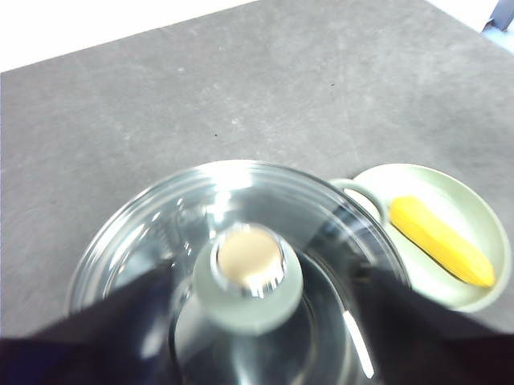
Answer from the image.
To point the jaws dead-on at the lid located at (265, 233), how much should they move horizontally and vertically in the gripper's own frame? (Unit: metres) right: 0.001 m and down: 0.028 m
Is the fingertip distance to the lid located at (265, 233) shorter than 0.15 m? yep
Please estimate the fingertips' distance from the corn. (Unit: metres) about 0.338 m
